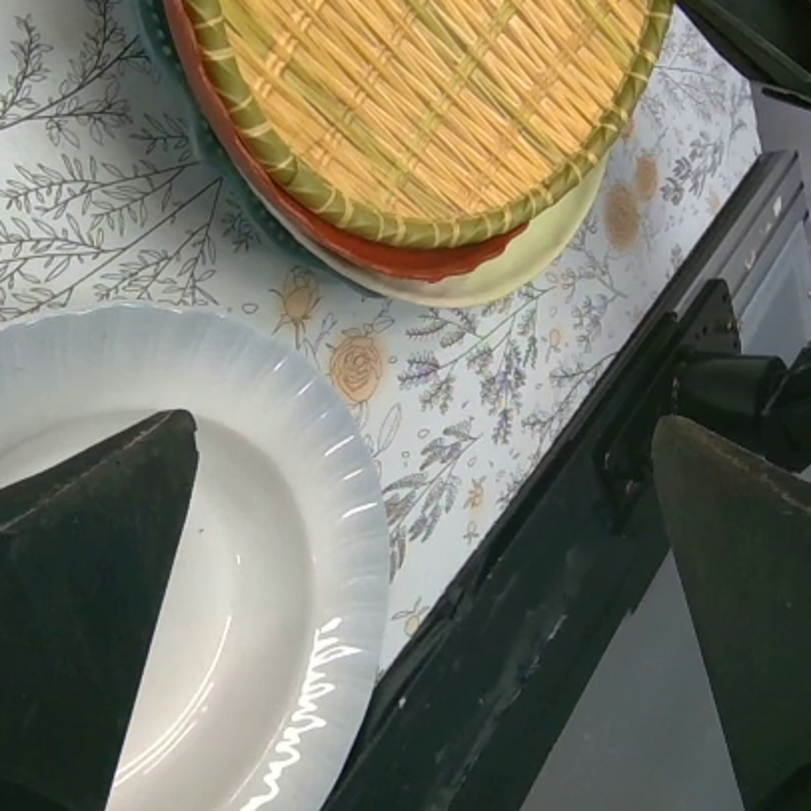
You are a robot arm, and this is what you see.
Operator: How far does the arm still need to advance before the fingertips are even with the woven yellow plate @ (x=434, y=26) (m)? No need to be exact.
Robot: About 0.15 metres along the axis.
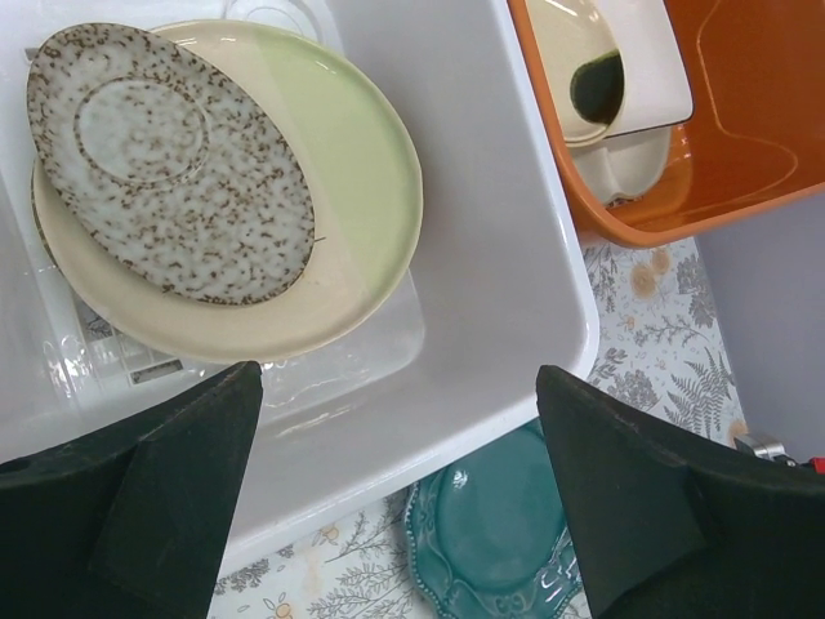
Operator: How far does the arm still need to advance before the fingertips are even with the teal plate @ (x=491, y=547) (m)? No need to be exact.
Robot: About 0.04 metres along the axis.
